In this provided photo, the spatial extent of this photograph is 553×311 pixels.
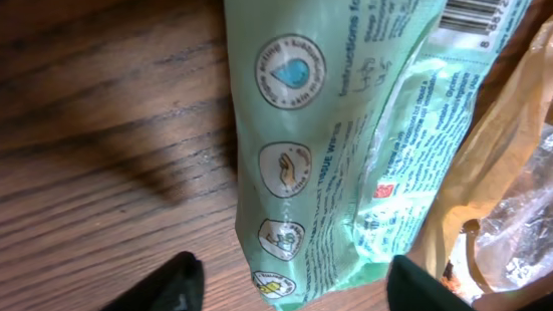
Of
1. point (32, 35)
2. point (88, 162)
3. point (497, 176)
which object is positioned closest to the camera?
point (32, 35)

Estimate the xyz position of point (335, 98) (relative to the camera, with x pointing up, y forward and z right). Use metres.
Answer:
(0.011, 0.062, 0.011)

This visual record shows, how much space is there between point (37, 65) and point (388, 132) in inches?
3.19

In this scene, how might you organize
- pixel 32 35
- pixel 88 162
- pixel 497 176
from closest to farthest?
1. pixel 32 35
2. pixel 88 162
3. pixel 497 176

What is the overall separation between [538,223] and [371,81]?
11.7cm

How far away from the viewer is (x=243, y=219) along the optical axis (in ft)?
0.272

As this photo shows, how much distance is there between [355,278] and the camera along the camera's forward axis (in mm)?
113

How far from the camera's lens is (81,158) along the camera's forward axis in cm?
8.6

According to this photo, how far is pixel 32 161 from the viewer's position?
0.271 feet

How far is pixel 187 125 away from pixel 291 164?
0.037m

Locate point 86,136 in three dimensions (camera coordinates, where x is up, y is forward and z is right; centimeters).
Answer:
(0.5, 8.3, -4.7)

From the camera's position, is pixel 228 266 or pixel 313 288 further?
pixel 228 266

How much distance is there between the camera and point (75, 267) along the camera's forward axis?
108mm

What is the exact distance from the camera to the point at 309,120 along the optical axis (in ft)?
0.204

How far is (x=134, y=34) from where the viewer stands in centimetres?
7.3

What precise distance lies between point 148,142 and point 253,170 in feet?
0.117

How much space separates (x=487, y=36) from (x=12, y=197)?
0.124 meters

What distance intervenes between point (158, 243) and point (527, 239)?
14.6 cm

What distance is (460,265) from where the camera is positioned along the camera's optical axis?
12.4 cm

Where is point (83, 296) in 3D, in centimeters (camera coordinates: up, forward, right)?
(-5.0, 11.7, -6.8)

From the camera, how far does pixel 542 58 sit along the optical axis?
0.105 meters

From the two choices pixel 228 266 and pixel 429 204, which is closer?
pixel 429 204

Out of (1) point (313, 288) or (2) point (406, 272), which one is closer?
(2) point (406, 272)
